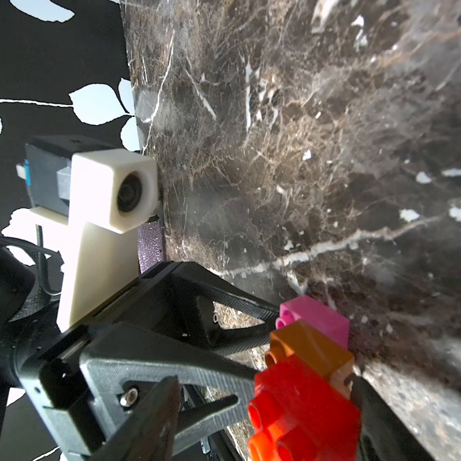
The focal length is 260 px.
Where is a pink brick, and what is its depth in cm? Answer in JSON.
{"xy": [304, 308], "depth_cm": 13.3}
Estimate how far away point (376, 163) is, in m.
0.105
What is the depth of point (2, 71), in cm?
44.7
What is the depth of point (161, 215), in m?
0.422
